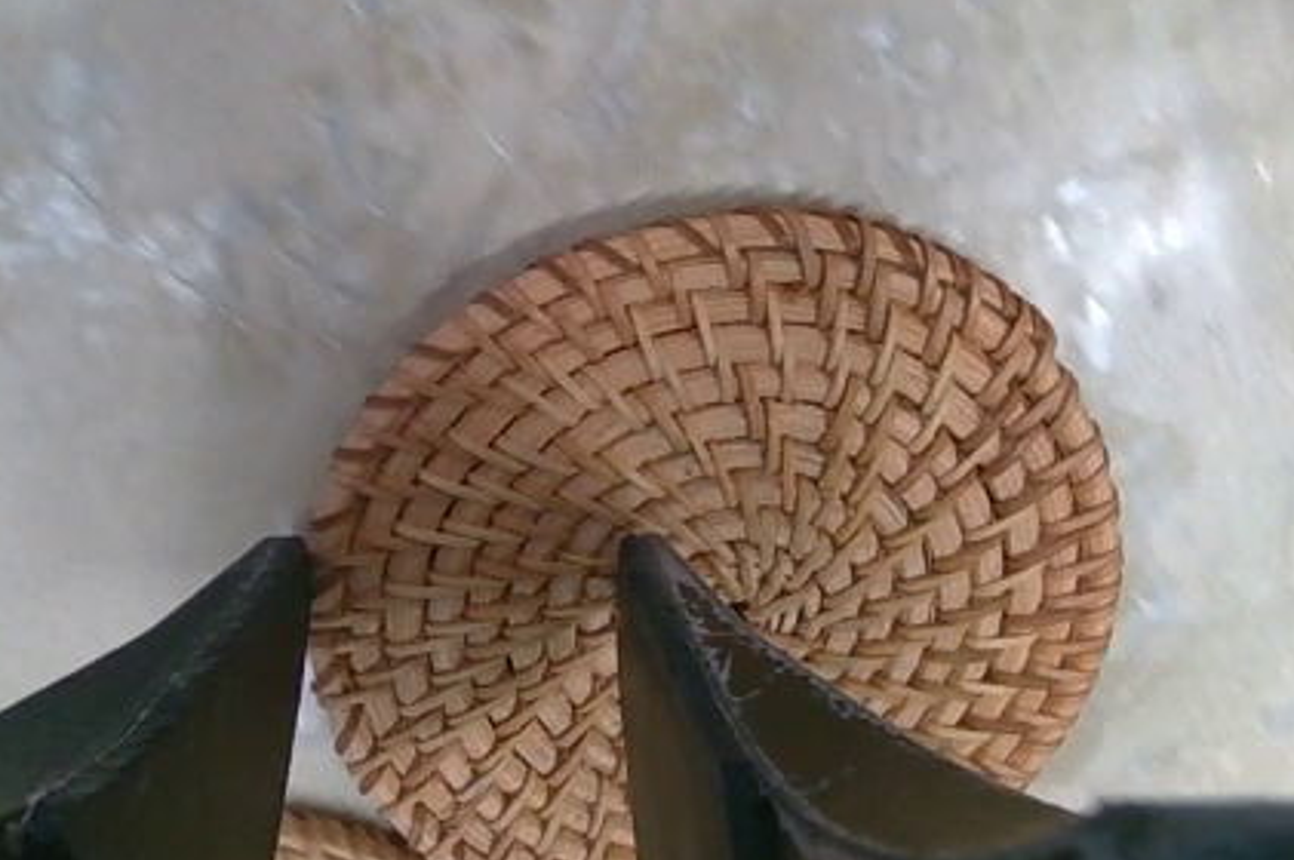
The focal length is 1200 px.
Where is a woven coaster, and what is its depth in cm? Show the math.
Pixel: (803, 397)
Edge pixels: (323, 702), (1079, 406)
Size in the image = √((1079 − 323)² + (702 − 406)²) = 812 px
Physical size ≈ 10.2 cm
Depth = focal length × physical size / size in the image = 1200 × 10.2 / 812 = 15.1 cm
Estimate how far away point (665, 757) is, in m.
0.099
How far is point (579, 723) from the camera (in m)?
0.155
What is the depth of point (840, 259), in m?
0.142
